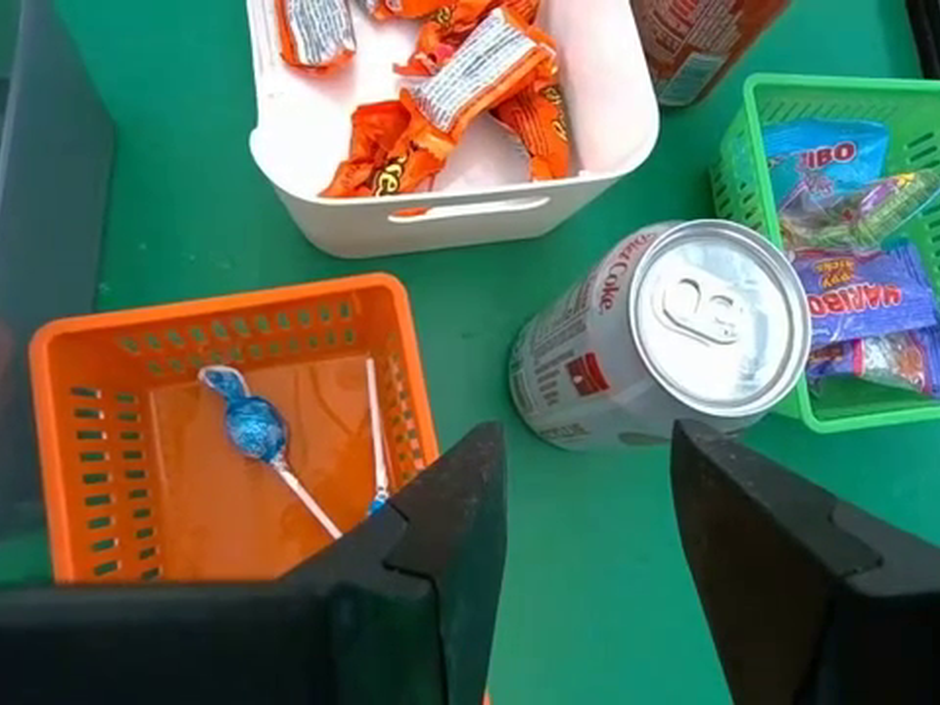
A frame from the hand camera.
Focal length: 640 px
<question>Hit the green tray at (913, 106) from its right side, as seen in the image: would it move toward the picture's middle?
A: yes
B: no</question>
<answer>A: yes</answer>
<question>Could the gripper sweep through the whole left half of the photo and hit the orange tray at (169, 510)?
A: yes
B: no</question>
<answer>A: yes</answer>
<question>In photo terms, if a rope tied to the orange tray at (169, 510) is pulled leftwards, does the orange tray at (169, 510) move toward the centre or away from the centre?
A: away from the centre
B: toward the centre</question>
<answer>A: away from the centre</answer>
